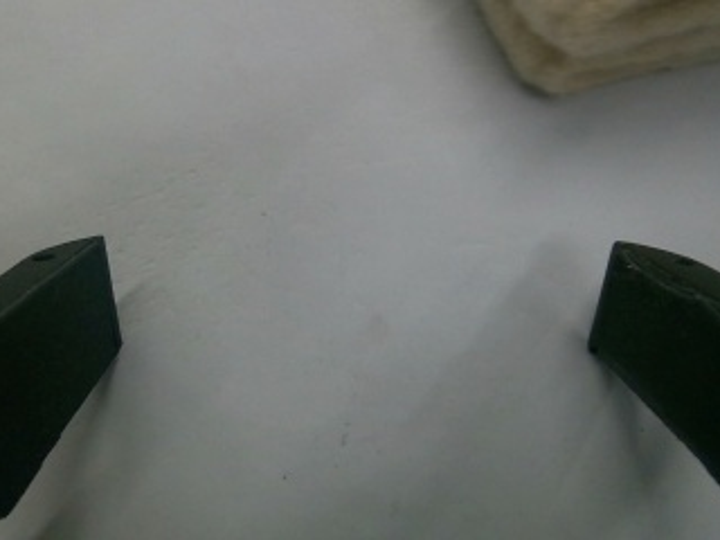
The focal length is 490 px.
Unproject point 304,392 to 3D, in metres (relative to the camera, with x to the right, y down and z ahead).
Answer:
(-0.011, 0.023, 0.092)

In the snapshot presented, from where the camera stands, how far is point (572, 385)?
97mm

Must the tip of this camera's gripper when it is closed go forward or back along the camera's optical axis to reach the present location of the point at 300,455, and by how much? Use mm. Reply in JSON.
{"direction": "back", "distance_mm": 25}

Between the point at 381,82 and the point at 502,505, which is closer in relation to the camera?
the point at 502,505

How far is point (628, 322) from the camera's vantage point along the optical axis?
0.08 m

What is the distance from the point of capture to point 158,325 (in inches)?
3.73

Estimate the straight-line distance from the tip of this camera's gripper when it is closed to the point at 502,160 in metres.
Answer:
0.04

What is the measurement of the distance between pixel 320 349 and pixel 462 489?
0.04 metres

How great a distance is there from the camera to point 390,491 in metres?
0.09

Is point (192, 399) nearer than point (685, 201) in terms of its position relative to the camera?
Yes

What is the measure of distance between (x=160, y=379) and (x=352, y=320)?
3.9cm

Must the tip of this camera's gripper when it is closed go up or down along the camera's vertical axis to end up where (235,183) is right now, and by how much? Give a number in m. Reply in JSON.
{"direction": "up", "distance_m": 0.022}

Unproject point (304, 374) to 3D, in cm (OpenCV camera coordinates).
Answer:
(-1.1, 2.0, 9.3)

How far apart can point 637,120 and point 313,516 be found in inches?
4.76

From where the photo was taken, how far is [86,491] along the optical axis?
0.267 feet

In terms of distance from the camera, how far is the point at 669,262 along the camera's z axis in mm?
76

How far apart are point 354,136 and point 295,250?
3.4 centimetres

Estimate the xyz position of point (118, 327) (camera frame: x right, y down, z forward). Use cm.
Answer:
(-4.7, 1.1, 9.1)

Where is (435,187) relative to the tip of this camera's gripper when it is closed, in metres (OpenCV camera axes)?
(0.016, -0.021, 0.002)

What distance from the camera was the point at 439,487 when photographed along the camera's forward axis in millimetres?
87

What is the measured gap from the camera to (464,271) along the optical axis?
0.11 m

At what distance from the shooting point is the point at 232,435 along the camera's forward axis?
0.09 metres

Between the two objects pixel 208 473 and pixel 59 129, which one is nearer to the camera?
pixel 208 473

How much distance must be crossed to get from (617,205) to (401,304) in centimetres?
5.7
